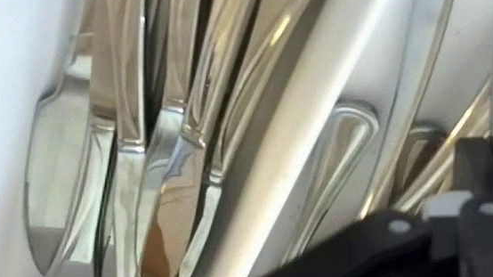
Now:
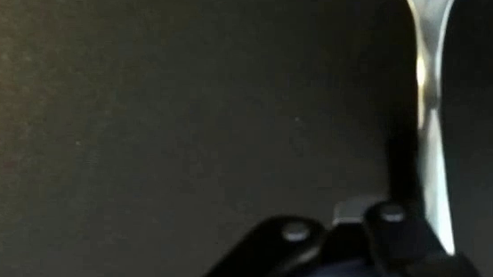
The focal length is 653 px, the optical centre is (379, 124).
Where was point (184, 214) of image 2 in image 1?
out of view
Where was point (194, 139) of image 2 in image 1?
out of view
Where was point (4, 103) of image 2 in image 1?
out of view
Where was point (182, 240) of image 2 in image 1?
out of view
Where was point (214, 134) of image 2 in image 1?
out of view
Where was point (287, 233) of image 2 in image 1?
on the gripper
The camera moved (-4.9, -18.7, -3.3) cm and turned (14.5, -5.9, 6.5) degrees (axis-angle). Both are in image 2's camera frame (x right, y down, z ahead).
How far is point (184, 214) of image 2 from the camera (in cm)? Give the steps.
Match in image 1: out of view, so can't triangulate
Estimated depth ≈ 18.4 cm
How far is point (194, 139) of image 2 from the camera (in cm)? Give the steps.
Match in image 1: out of view, so can't triangulate
Estimated depth ≈ 17.5 cm
